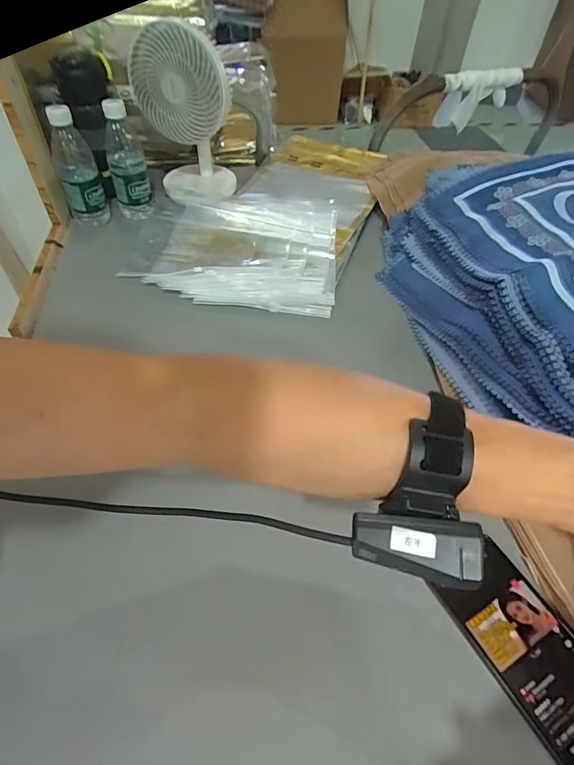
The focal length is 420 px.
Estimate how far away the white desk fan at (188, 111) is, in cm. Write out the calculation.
Edge pixels: (159, 18), (220, 201)
Physical span ~ 31.2 cm
Apparent span = sqrt((220 - 159)**2 + (201 - 18)**2) = 193 px
Distance from the camera = focal length * physical span / apparent span = 420 * 31.2 / 193 = 67.9 cm
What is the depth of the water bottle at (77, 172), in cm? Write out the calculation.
Edge pixels: (55, 104), (95, 225)
Physical span ~ 20.1 cm
Apparent span = sqrt((95 - 55)**2 + (225 - 104)**2) = 127 px
Distance from the camera = focal length * physical span / apparent span = 420 * 20.1 / 127 = 66.5 cm
